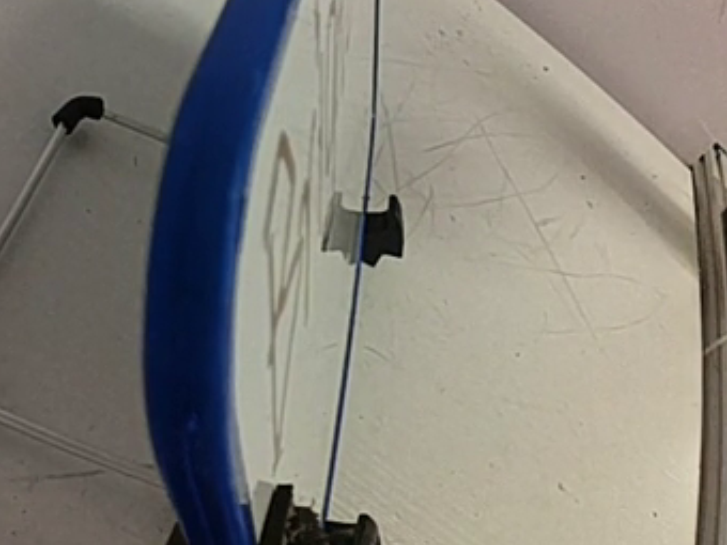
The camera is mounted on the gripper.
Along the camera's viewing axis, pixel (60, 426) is 0.23 m out.
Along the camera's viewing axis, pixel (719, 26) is 0.66 m out.
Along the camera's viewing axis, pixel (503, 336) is 0.40 m out.
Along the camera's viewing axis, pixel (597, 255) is 0.51 m out.
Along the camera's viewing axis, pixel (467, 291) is 0.40 m out.
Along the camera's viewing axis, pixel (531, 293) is 0.43 m out.
